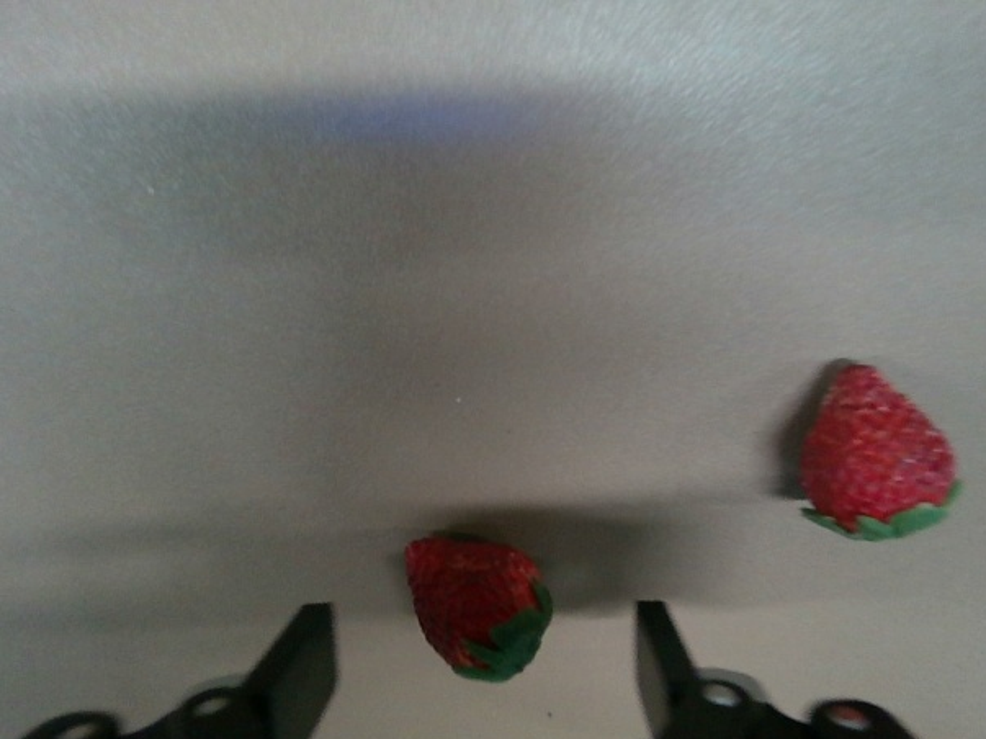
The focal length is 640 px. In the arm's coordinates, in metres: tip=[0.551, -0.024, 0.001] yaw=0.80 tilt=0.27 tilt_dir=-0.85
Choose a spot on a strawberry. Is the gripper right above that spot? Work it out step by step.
Strawberry: pixel (481, 597)
Going straight down, the gripper lands at: (485, 625)
Gap right in the image ≈ 0.000 m
Gap up in the image ≈ 0.017 m
Image right, in the arm's axes = (cos(yaw), sin(yaw)) = (cos(0.80), sin(0.80)) = (0.697, 0.717)
Image up, in the arm's axes = (-sin(yaw), cos(yaw)) = (-0.717, 0.697)
Move = gap right × image right + gap up × image up = 0.000 × (0.697, 0.717) + 0.017 × (-0.717, 0.697) = (-0.012, 0.012) m
Goal = tip + move = (0.551, -0.024) + (-0.012, 0.012) = (0.539, -0.012) m
Length of the move = √((-0.012)² + 0.012²) = 0.017 m
Lined up (within 0.02 m)? 0.017 < 0.02, so yes
